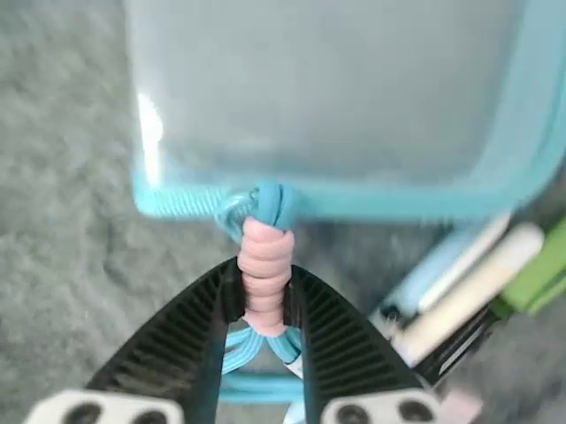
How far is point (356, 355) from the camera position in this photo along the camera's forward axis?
3.62 inches

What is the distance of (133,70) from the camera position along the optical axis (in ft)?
0.414

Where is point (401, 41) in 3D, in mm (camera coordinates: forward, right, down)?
(123, 34, -52)

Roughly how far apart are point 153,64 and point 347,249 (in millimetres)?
92

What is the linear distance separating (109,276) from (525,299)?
0.519 feet

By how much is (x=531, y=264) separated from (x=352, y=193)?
0.076 meters

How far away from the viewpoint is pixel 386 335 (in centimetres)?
15.7

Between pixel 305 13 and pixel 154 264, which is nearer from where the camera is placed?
pixel 305 13

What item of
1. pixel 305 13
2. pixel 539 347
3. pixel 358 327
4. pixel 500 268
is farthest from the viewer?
pixel 539 347

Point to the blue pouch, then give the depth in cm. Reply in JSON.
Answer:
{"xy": [327, 87], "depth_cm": 12.8}

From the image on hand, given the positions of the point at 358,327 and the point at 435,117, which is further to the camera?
the point at 435,117

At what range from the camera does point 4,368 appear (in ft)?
0.570

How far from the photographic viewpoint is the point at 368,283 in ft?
0.511

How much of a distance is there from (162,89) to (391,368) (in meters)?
0.105

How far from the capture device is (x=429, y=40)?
0.403 feet

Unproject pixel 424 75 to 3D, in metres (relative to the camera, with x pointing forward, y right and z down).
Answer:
(0.127, 0.042, -0.043)

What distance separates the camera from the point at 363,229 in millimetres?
147

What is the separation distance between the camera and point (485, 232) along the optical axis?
0.468ft
